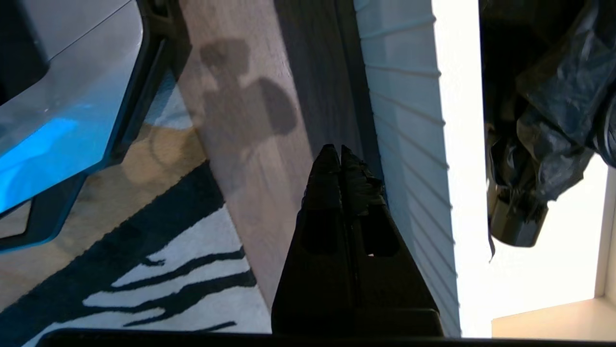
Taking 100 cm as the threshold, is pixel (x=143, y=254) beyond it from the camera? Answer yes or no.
No.
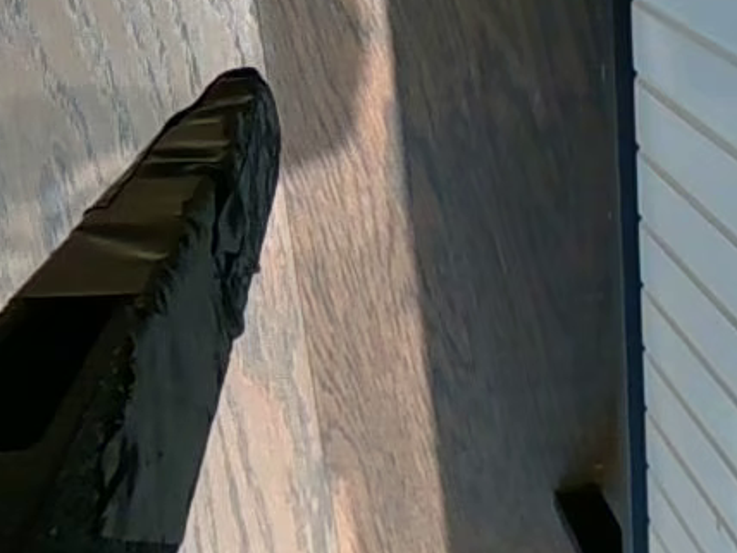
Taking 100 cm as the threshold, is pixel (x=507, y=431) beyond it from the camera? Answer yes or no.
No.
